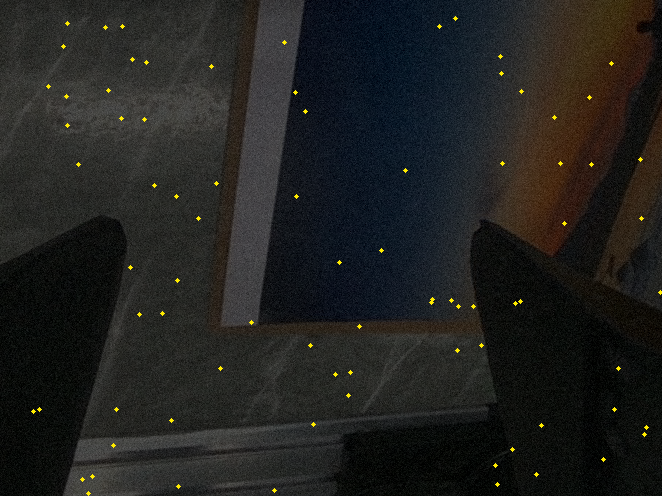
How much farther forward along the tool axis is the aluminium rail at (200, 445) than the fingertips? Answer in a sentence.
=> In the pointing direction, the distance still to close between the jaws and the aluminium rail at (200, 445) is 0.7 cm.
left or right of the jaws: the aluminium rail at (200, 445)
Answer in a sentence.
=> In this image, the aluminium rail at (200, 445) sits on the gripper's left.
